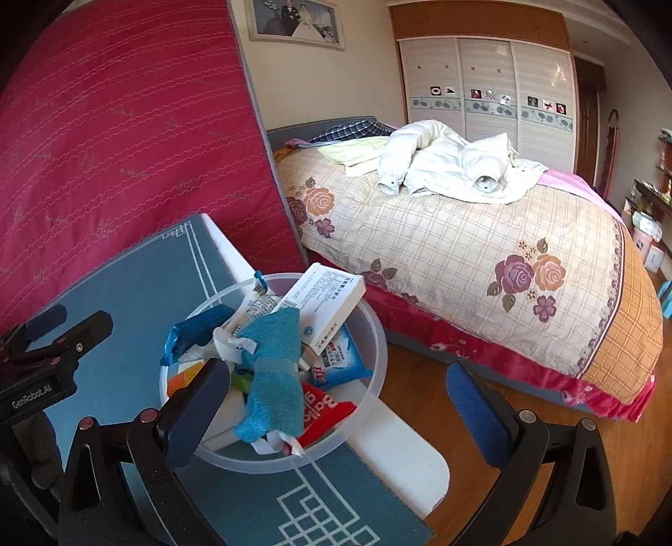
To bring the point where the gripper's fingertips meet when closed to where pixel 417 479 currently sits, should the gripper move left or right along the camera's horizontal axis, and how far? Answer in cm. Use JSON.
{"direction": "right", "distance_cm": 6.2}

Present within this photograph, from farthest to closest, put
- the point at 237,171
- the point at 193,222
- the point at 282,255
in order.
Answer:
the point at 282,255, the point at 237,171, the point at 193,222

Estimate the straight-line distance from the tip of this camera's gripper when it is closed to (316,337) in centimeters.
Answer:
8.8

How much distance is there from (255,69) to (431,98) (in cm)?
235.5

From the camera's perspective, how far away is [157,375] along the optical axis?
24.4 centimetres

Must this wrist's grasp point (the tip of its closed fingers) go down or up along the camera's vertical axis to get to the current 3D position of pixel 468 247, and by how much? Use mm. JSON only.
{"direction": "up", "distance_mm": 159}

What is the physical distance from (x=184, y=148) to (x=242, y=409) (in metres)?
0.81

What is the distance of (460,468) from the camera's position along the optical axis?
0.64m

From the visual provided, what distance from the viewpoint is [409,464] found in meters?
0.16

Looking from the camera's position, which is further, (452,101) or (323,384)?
(452,101)

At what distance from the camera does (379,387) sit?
0.19 meters

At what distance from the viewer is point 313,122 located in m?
1.78

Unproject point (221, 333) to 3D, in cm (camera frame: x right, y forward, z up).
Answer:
(-9.5, 19.7, -3.9)

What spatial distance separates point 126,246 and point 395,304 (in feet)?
3.07

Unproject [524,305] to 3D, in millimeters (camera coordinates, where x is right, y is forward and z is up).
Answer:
(579, 642, -63)

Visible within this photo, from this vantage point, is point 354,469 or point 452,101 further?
point 452,101

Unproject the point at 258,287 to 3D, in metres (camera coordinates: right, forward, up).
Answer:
(-0.087, 0.281, -0.002)

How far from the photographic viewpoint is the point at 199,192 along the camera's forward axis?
2.298 feet

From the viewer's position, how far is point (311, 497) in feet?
0.49

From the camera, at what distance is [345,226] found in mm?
969

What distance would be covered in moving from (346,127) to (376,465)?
1.30 m

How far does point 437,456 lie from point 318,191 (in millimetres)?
990

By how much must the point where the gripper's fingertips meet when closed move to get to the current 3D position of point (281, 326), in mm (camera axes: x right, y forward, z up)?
(-43, 64, 5)

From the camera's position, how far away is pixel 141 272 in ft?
1.41

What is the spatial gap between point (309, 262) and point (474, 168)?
752 mm

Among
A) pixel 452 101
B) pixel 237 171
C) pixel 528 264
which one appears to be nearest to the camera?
pixel 528 264

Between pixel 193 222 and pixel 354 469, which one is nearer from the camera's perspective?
pixel 354 469
